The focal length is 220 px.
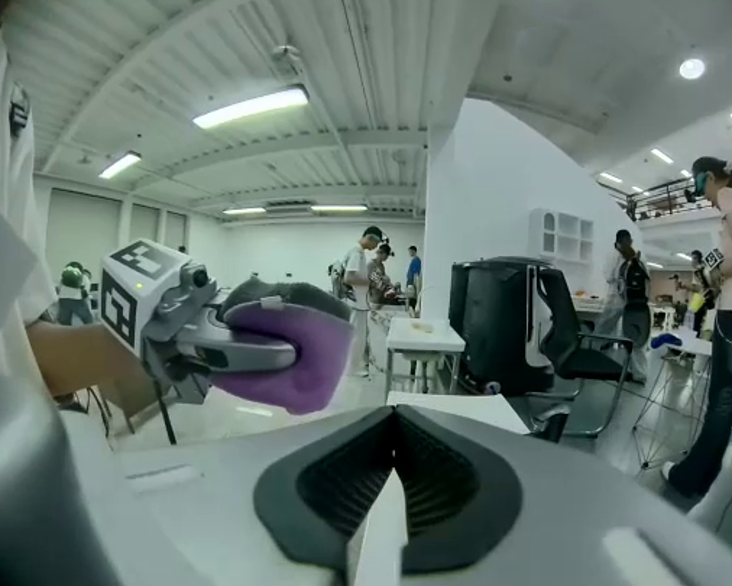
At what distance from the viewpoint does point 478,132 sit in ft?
7.689

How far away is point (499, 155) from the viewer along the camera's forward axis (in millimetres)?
2330

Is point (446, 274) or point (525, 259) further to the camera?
point (446, 274)

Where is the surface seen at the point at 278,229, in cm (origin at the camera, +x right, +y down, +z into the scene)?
(-203.6, -146.5, 491.5)

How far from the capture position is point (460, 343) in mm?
1204

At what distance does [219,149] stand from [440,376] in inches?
160.26

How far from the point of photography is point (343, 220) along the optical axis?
4.703 metres

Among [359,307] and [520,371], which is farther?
[359,307]

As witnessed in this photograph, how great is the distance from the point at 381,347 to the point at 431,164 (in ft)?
6.851

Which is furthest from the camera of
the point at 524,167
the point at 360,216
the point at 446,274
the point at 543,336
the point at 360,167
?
the point at 360,216

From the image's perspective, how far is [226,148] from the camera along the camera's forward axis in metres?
2.611

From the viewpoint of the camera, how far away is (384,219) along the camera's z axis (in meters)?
4.764

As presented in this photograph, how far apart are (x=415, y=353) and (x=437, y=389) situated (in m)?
0.643

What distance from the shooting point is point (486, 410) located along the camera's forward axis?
1.884 ft

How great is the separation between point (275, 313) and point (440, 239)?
6.430 ft

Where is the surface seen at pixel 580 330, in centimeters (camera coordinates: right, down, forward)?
(112.0, 19.4, 82.2)

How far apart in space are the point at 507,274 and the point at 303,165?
3400mm

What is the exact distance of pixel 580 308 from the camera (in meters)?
1.972

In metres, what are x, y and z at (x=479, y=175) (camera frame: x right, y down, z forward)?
(1.404, -1.518, 2.377)

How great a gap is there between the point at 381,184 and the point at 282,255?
105.03 inches

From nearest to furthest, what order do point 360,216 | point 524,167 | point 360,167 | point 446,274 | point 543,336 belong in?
point 543,336 → point 446,274 → point 524,167 → point 360,167 → point 360,216

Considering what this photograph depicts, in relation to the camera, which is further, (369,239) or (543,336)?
(369,239)

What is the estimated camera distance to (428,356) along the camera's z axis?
1.321 m
